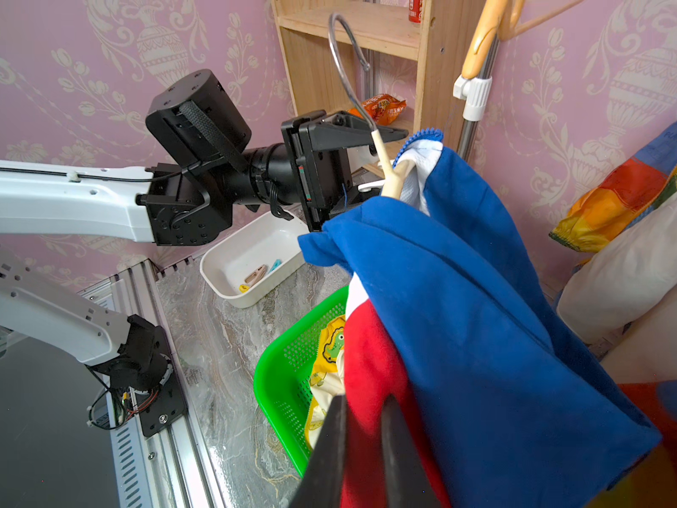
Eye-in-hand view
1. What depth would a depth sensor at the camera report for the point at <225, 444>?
20.0 in
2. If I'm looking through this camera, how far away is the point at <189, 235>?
12.6 in
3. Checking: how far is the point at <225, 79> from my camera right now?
25.3 in
